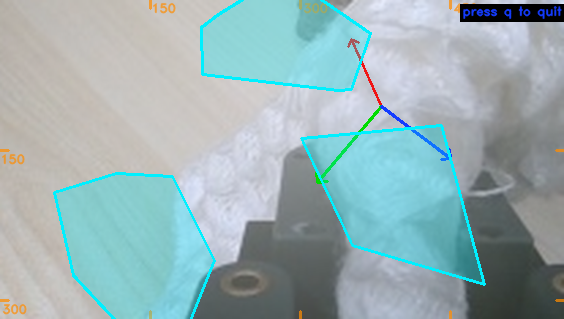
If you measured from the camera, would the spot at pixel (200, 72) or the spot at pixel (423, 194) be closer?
The nearer one is the spot at pixel (423, 194).

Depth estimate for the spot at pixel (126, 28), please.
0.202 m.

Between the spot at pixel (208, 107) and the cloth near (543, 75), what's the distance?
Straight line: 0.118 m.

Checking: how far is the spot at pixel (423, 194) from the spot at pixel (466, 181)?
It's about 0.010 m.

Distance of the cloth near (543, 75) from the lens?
The camera is 0.081 m from the cloth near (543, 75).

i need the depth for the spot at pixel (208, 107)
0.183 m from the camera.

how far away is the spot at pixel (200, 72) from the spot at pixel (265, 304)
Somewhere around 0.133 m.

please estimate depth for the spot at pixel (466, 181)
It's about 0.085 m away.

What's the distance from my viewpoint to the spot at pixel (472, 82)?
The camera is 0.083 m from the spot at pixel (472, 82).

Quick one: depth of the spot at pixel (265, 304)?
About 0.068 m.

